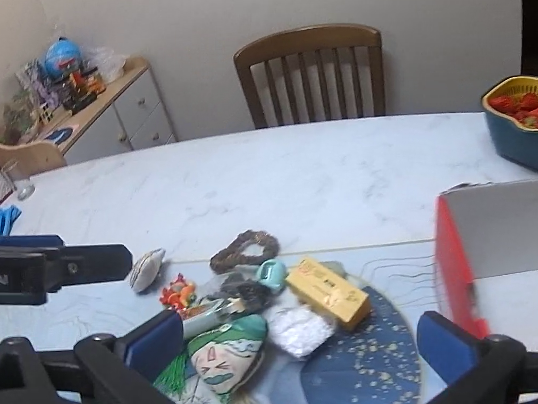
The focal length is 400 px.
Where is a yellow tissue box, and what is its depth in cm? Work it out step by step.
Location: (336, 298)
Opposite edges: (291, 269), (364, 317)
Span in pixels = √((364 - 291)² + (317 - 269)²) = 87 px
Real span ≈ 7.8 cm
Depth = focal length × real span / span in pixels = 400 × 7.8 / 87 = 35.9 cm
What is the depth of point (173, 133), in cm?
140.4
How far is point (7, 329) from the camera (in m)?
0.42
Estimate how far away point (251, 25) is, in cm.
115.7
